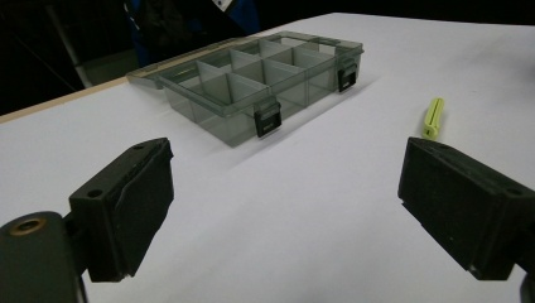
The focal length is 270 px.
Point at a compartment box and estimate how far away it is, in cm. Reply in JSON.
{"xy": [239, 85], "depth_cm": 27.2}
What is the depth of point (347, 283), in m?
0.14
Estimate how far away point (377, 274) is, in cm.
13.9
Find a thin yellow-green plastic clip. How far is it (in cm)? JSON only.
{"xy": [432, 123], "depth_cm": 22.4}
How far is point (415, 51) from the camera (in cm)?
39.7
